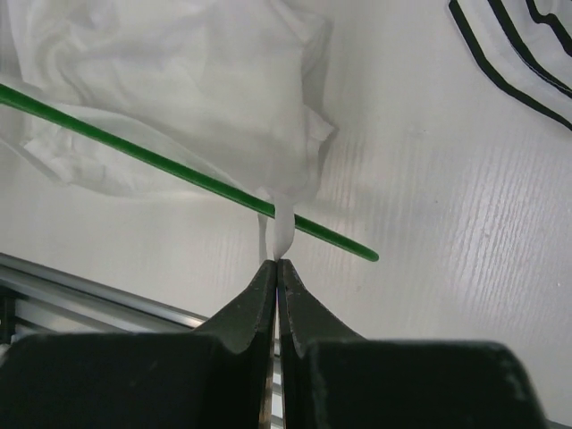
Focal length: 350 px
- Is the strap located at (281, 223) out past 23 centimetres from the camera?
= no
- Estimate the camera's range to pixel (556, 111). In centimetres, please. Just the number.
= 19.6
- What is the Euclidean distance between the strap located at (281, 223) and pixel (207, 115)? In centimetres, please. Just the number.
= 14.5
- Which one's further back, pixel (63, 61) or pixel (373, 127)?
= pixel (63, 61)
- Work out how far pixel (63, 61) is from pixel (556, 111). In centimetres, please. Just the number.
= 35.4
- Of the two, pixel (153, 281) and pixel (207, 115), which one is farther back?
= pixel (153, 281)
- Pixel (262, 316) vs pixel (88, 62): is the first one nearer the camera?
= yes
